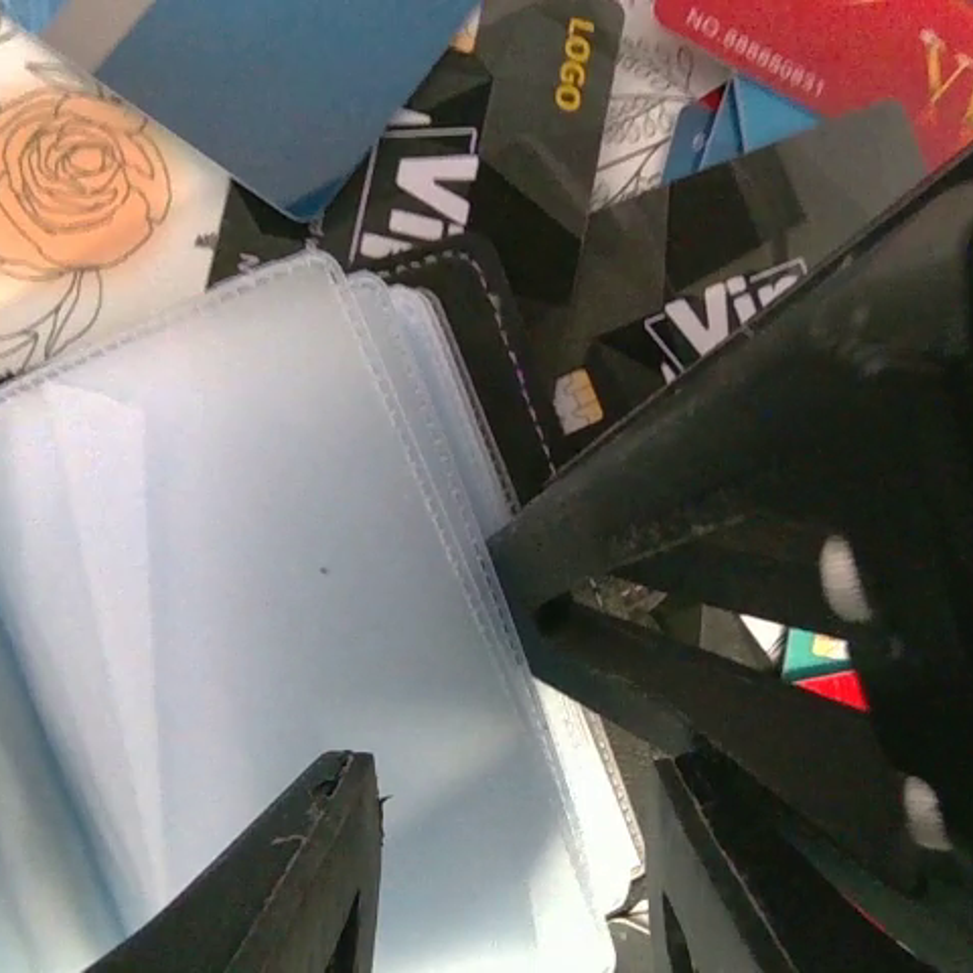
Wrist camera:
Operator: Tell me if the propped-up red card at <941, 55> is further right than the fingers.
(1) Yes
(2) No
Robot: 1
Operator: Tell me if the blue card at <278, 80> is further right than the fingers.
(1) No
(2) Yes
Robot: 1
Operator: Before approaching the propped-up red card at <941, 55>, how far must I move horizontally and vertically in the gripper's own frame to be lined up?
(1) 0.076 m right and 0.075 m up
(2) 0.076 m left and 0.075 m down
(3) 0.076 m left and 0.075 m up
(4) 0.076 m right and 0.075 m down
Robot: 1
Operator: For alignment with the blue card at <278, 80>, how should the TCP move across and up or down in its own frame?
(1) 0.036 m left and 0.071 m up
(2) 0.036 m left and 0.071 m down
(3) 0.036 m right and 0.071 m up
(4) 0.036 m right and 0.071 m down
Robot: 1
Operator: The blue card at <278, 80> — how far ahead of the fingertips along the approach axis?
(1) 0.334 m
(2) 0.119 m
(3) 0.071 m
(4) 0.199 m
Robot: 3
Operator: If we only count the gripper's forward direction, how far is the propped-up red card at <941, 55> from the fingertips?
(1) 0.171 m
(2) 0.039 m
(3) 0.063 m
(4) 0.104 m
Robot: 4
